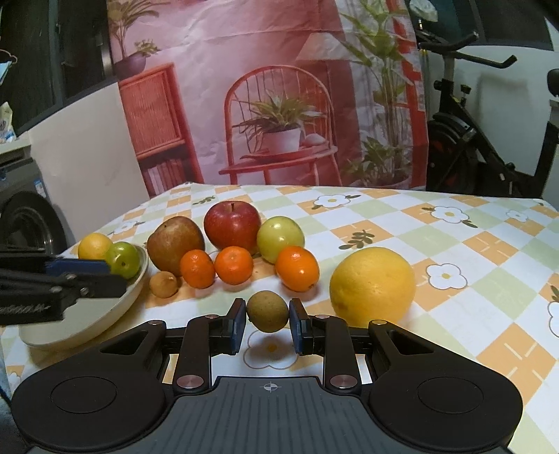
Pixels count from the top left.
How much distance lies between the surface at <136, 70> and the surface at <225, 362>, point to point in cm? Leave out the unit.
98

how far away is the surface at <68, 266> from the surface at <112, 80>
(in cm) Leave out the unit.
128

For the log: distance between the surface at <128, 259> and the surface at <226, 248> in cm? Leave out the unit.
13

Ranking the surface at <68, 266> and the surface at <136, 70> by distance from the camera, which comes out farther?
surface at <136, 70>

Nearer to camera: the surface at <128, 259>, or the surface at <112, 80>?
surface at <128, 259>

